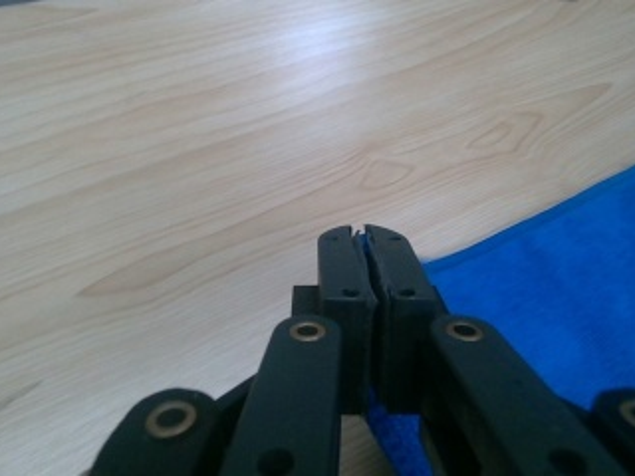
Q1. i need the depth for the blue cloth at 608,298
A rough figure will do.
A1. Estimated at 7 inches.

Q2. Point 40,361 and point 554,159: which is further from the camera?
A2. Point 554,159 is further.

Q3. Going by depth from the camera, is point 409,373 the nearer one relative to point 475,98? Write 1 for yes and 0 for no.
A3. 1

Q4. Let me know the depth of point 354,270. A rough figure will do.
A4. Around 4 inches.

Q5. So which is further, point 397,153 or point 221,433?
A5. Looks like point 397,153.

